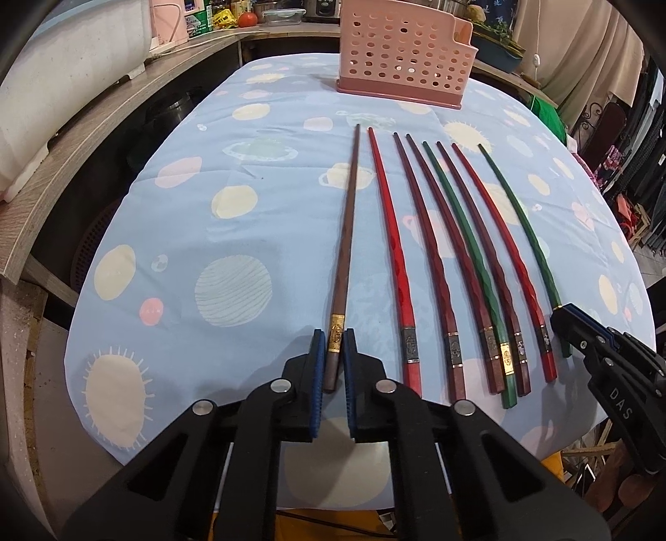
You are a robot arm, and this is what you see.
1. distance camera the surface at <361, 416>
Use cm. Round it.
It's roughly 7 centimetres from the lens.
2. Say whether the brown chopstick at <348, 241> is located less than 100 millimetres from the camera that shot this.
No
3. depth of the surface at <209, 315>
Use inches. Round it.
Maybe 5 inches.
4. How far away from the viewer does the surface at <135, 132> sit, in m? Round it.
That's 0.41 metres.
